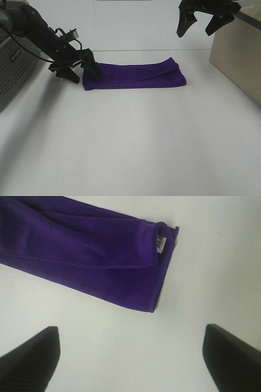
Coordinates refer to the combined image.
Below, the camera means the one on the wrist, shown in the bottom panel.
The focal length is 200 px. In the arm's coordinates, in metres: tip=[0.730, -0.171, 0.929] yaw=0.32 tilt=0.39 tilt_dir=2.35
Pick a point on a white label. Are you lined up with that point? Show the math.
White label: at (160, 242)
Going straight down, the gripper lands at: (149, 307)
Offset right in the picture ≈ 0.013 m
Offset up in the picture ≈ 0.091 m
Picture right, in the arm's axes = (cos(yaw), sin(yaw)) = (cos(0.32), sin(0.32)) = (0.949, 0.315)
Picture up, in the arm's axes = (-sin(yaw), cos(yaw)) = (-0.315, 0.949)
Move = offset right × picture right + offset up × picture up = 0.013 × (0.949, 0.315) + 0.091 × (-0.315, 0.949) = (-0.016, 0.090) m
New position = tip + move = (0.730, -0.171) + (-0.016, 0.090) = (0.714, -0.081) m
Distance to move = √((-0.016)² + 0.090²) = 0.091 m
Lined up (within 0.02 m)? 0.091 ≥ 0.02, so no
